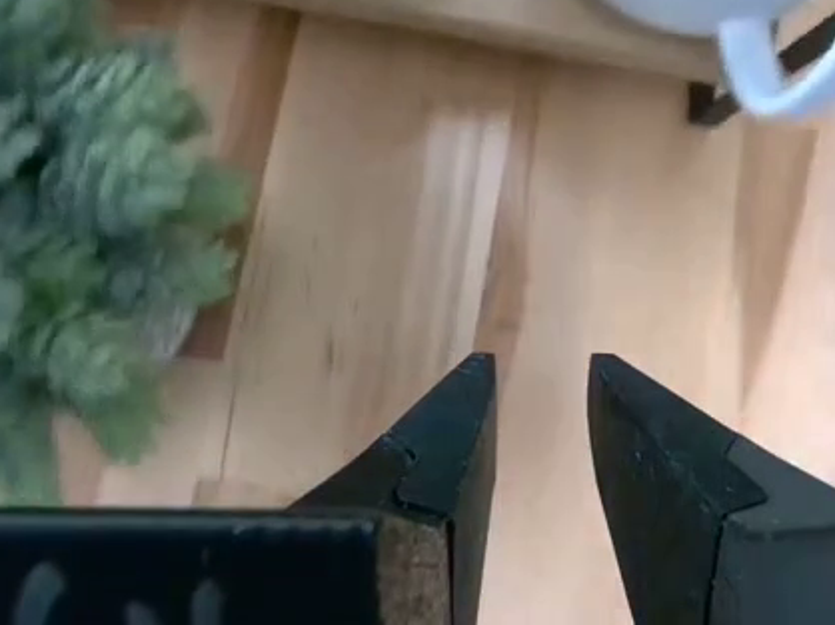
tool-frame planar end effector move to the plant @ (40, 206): 10.6 centimetres left and 2.2 centimetres up
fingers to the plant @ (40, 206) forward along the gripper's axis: 3.5 centimetres
